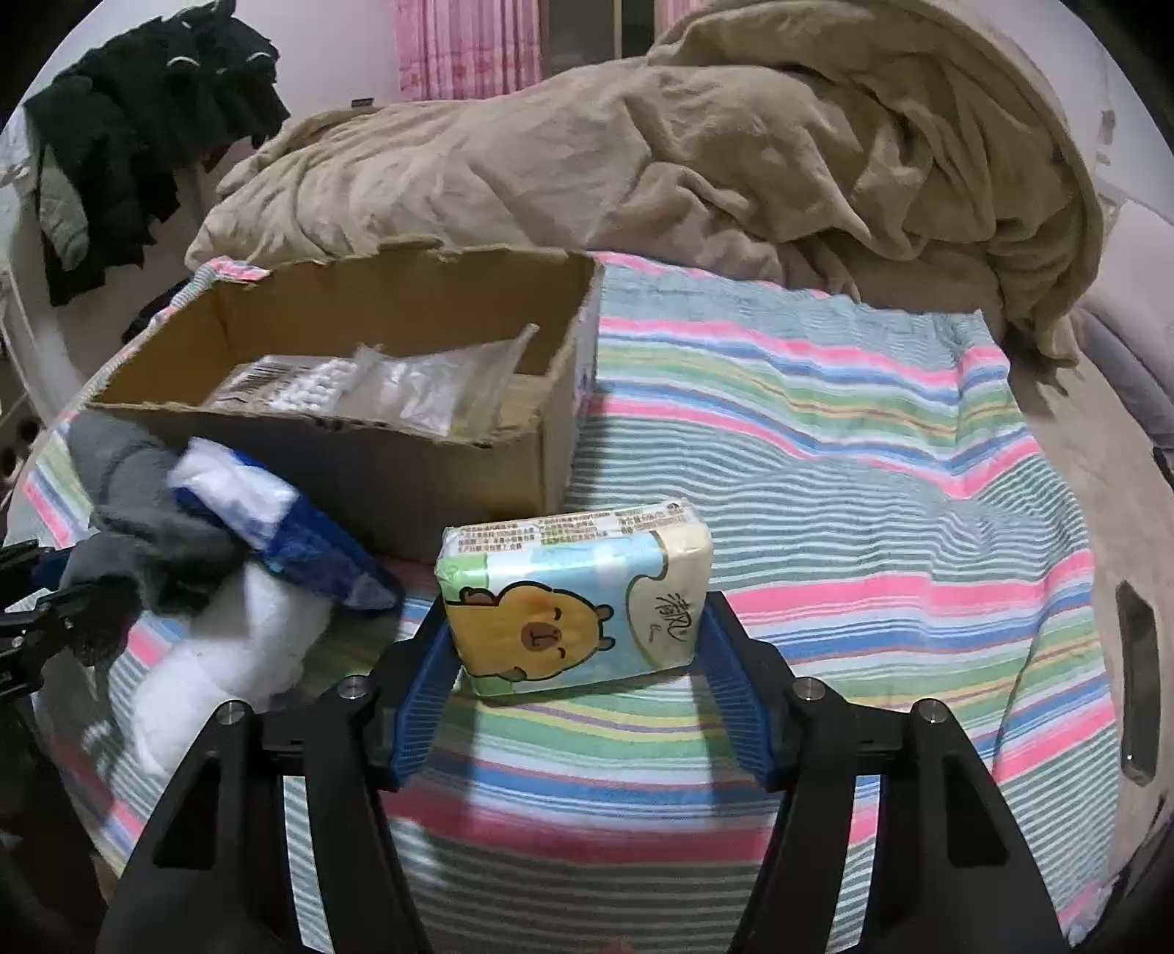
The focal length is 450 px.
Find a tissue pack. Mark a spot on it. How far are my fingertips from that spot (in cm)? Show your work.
Where the fingertips would meet: pixel (584, 606), depth ≈ 12.9 cm
Tissue pack: pixel (573, 595), depth ≈ 9.9 cm
Ahead = object depth - fingertip depth = 9.9 - 12.9 = -3.0 cm
Right of the fingertips ≈ -0.3 cm
Down from the fingertips ≈ -1.1 cm
Total distance = √(ahead² + right² + down²) = √((-3.0)² + (-0.3)² + (-1.1)²) = 3.2 cm
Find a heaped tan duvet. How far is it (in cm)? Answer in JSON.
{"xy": [698, 147], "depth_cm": 27.8}
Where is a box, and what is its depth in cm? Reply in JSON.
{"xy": [412, 456], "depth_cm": 10.6}
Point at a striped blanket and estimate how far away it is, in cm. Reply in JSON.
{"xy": [844, 478], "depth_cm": 17.8}
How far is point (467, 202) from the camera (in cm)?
34.1
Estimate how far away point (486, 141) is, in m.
0.32
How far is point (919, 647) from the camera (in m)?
0.12
